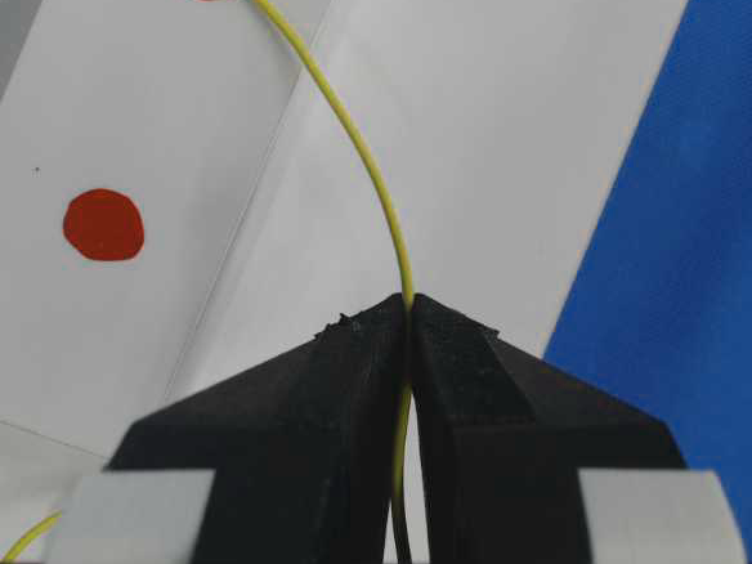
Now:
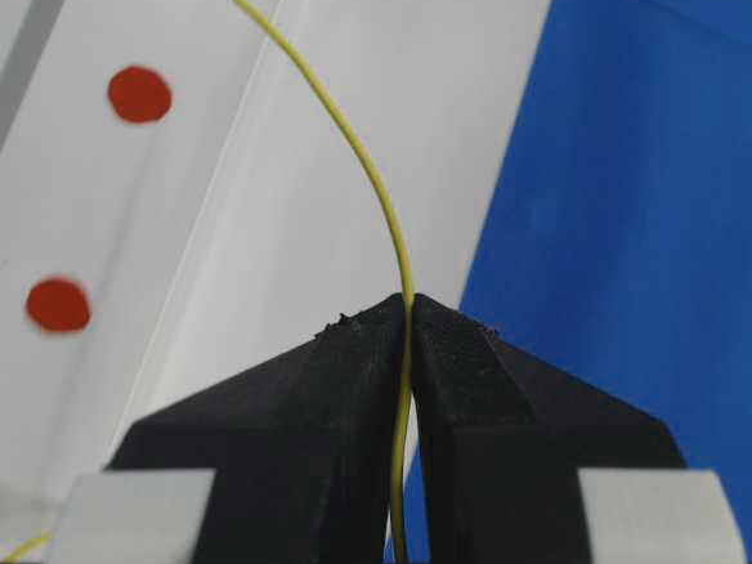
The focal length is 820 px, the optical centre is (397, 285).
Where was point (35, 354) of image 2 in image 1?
[76, 285]
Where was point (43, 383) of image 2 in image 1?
[85, 320]
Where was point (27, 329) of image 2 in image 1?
[66, 253]
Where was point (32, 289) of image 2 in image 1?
[72, 205]
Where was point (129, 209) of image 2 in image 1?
[194, 107]
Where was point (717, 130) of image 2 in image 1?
out of view
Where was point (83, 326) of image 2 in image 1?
[134, 253]
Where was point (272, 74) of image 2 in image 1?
out of view
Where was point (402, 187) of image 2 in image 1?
[533, 92]
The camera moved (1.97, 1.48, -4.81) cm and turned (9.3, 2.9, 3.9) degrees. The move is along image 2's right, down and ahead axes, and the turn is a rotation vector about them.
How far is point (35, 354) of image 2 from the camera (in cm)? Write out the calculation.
Match in image 1: (76, 285)
Lens distortion: small
Corrected for the turn = (76, 285) rotated by (-9.3, -2.9, -3.9) degrees = (27, 445)
Parallax in y = 445 - 354 = 91 px
Pixels from centre = 445 - 285 = 160 px
Depth = (focal length · move down - pixels from centre · move ahead) / parallax = (820 · 1.48 - 160 · (-4.81)) / 91 = (1213.6 - (-769.6)) / 91 = 1983.2 / 91 = 21.8 cm
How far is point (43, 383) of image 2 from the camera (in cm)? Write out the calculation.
Match in image 1: (85, 320)
Lens distortion: small
Corrected for the turn = (85, 320) rotated by (-9.3, -2.9, -3.9) degrees = (37, 481)
Parallax in y = 481 - 383 = 98 px
Pixels from centre = 481 - 285 = 196 px
Depth = (focal length · move down - pixels from centre · move ahead) / parallax = (820 · 1.48 - 196 · (-4.81)) / 98 = (1213.6 - (-942.76)) / 98 = 2156.36 / 98 = 22.0 cm
